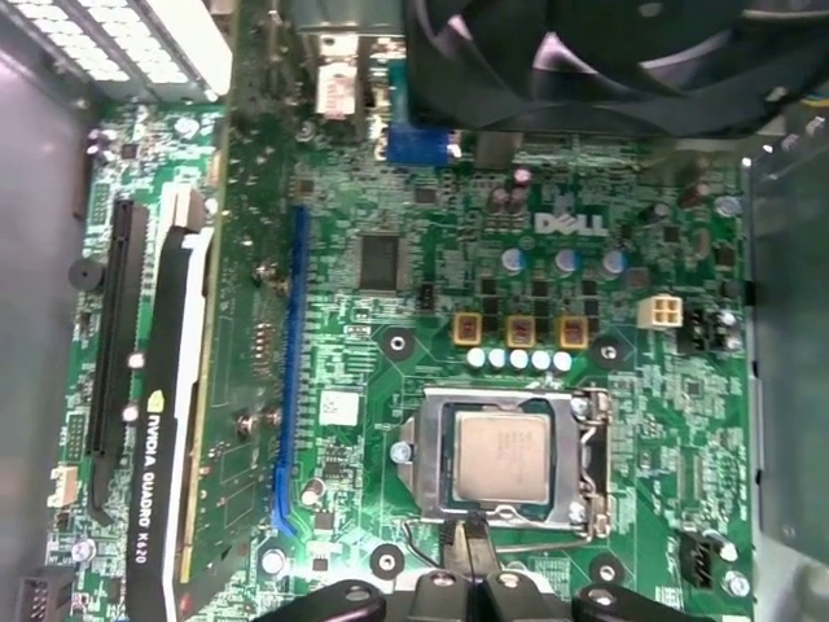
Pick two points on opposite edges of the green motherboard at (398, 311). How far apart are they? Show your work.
Real size ≈ 21.8 cm
Opposite edges: (140, 311), (744, 311)
Size in pixels = 744 − 140 = 604 px
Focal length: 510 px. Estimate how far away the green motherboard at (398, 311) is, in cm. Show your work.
Depth = focal length × real size / size in pixels = 510 × 21.8 / 604 = 18.4 cm
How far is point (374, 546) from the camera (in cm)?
17.6
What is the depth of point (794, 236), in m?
0.173
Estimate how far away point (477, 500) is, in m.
0.172
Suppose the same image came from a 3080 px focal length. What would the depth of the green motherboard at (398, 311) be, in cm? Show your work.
Depth = focal length × real size / size in pixels = 3080 × 21.8 / 604 = 111.2 cm
